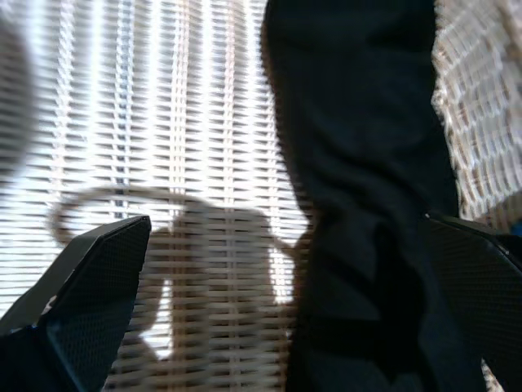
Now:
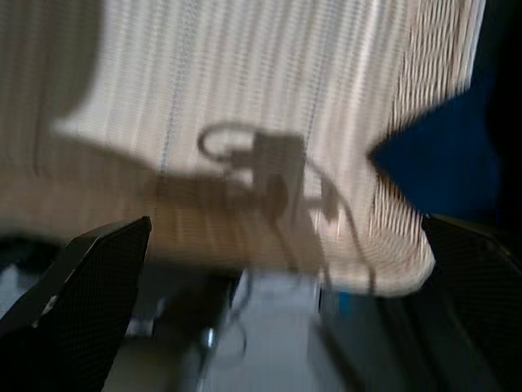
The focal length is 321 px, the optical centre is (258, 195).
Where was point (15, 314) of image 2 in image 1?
on the gripper
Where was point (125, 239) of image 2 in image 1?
on the gripper
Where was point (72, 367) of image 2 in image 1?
on the gripper
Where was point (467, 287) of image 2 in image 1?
on the gripper
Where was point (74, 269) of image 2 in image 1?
on the gripper
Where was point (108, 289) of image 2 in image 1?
on the gripper
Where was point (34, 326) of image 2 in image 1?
on the gripper
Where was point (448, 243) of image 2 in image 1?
on the gripper
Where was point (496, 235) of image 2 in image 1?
on the gripper
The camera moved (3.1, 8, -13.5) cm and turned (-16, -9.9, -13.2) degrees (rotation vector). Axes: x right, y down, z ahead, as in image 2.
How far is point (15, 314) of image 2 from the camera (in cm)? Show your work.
Same point in image 1: it moves with the camera, so can't triangulate
Depth ~ 5.9 cm
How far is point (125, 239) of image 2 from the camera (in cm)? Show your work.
Same point in image 1: it moves with the camera, so can't triangulate
Depth ~ 9.1 cm
